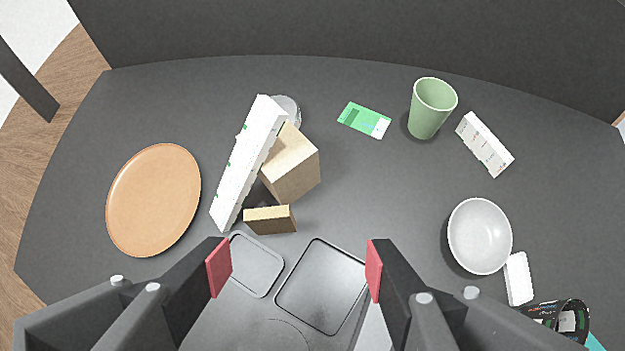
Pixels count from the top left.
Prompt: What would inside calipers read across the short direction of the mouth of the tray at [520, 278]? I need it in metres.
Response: 0.039 m

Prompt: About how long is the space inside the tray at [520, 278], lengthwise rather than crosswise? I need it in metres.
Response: 0.076 m

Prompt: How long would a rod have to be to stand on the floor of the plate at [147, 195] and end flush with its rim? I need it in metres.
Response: 0.012 m

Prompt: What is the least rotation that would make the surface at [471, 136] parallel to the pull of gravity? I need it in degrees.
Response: 0 deg

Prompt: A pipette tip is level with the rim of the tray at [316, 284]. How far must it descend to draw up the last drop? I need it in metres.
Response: 0.012 m

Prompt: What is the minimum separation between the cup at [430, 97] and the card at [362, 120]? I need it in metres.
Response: 0.032 m

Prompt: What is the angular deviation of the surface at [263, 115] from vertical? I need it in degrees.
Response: 42 deg

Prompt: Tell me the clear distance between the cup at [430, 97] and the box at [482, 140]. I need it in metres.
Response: 0.035 m

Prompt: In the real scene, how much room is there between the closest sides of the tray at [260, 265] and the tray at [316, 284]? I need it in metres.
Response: 0.010 m

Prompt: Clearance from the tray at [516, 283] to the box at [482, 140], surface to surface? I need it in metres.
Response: 0.139 m

